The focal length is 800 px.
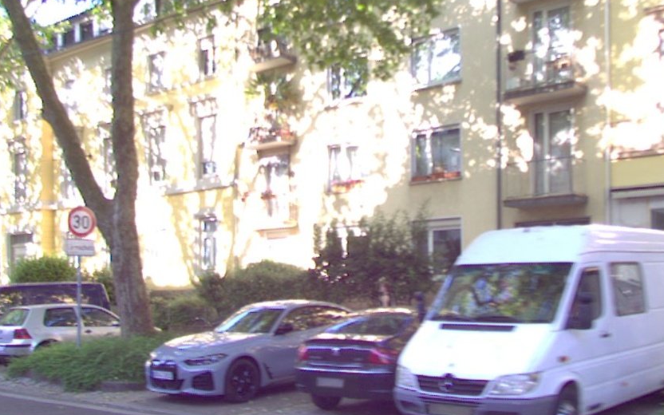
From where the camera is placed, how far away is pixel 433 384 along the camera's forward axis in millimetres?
8544

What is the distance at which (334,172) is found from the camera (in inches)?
1080

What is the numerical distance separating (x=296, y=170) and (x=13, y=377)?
1450cm

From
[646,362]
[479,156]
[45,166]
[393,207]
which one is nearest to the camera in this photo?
[646,362]

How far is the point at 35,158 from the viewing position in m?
38.0

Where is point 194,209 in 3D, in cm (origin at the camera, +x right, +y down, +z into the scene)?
(-541, 10, 3135)

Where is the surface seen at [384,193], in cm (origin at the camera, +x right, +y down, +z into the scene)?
(165, -41, 2552)

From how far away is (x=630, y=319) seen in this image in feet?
31.3

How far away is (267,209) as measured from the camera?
90.6 feet

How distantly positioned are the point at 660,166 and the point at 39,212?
27826 millimetres

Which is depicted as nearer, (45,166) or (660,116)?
(660,116)

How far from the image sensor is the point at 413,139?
988 inches

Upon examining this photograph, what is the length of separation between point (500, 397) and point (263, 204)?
70.4 feet

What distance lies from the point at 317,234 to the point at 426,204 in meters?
4.00

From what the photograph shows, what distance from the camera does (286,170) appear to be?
92.7 ft

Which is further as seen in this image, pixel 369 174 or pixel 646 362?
pixel 369 174

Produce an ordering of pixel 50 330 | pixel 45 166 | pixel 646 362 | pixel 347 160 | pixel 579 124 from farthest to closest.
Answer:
pixel 45 166
pixel 347 160
pixel 579 124
pixel 50 330
pixel 646 362

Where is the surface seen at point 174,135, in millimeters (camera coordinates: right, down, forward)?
(-6367, -2784, 32537)

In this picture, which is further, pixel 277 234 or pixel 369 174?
pixel 277 234

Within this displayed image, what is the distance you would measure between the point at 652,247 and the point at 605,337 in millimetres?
2219

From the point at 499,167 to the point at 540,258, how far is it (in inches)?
549

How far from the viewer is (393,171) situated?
25314 mm

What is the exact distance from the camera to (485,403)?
26.2 ft
